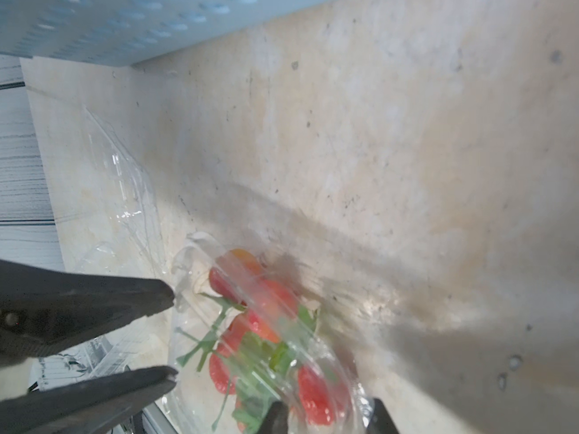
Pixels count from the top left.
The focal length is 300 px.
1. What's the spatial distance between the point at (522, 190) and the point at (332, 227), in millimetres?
59 millimetres
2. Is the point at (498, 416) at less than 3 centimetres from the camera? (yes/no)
No
